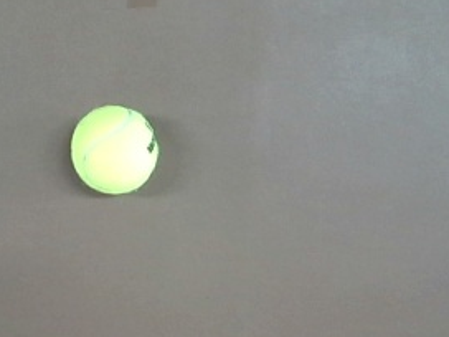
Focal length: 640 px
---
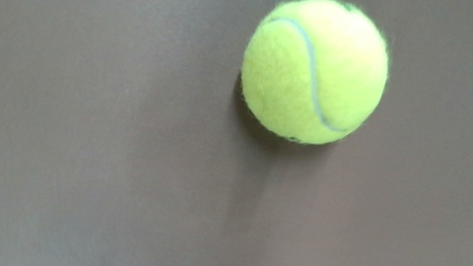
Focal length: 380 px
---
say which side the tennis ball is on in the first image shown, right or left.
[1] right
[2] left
[2] left
